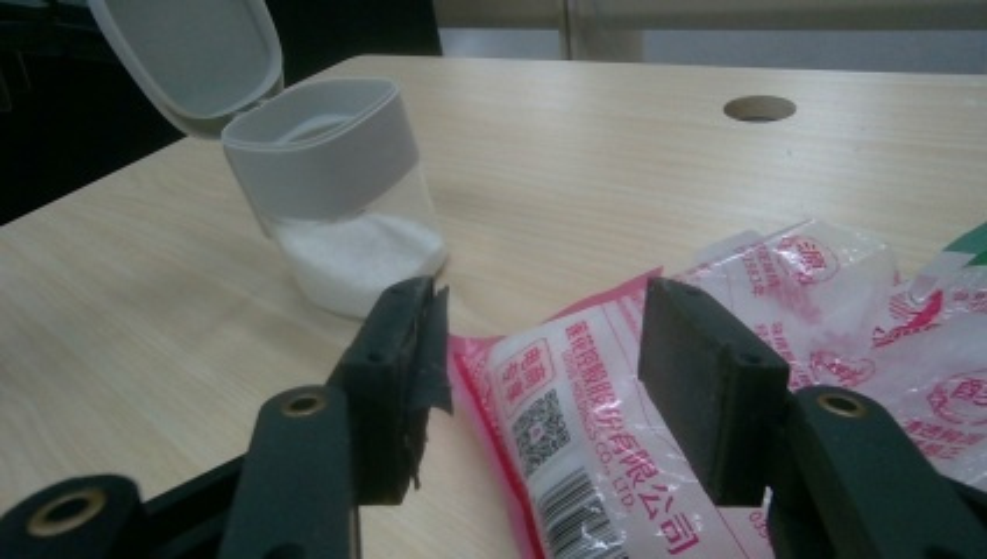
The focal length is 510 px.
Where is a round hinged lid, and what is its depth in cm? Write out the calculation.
Position in the image: (196, 47)
Edges: (129, 69), (280, 69)
Span in the image = 280 − 129 = 151 px
Physical span ≈ 7.3 cm
Distance from the camera = focal length × physical span ÷ span in the image = 510 × 7.3 ÷ 151 = 24.7 cm
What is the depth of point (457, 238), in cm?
31.8
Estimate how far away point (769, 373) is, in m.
0.069
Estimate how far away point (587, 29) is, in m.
1.755
